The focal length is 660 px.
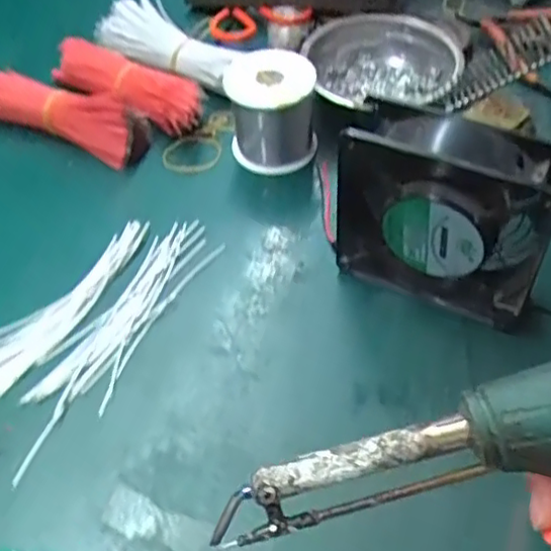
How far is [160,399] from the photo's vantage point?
38.8 cm

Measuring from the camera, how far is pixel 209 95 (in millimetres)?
554

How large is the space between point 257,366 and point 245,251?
94mm

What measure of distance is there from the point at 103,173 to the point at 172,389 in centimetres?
20.0

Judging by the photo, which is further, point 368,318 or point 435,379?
point 368,318

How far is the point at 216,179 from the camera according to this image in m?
0.509

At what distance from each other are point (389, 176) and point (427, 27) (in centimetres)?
26.9

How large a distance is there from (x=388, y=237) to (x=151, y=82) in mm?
252

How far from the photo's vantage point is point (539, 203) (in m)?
0.318

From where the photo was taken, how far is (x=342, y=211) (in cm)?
40.2

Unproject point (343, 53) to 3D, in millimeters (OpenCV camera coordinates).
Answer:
(61, -199, 581)

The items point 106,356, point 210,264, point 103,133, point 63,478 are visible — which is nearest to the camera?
point 63,478

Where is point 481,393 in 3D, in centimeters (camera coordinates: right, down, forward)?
(7.4, 4.2, 23.5)

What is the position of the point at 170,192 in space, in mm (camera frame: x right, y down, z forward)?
(-79, -62, 496)

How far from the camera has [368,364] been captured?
403 mm

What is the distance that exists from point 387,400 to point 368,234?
0.334ft

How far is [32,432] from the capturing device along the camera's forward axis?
0.379 metres

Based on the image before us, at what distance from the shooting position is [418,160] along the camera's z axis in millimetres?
337

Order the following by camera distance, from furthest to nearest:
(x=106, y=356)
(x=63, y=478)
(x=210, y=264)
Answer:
1. (x=210, y=264)
2. (x=106, y=356)
3. (x=63, y=478)

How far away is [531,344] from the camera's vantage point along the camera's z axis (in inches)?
15.60

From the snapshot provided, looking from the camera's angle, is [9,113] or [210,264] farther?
[9,113]

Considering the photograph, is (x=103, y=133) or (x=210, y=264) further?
(x=103, y=133)

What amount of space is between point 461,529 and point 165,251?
0.257 metres
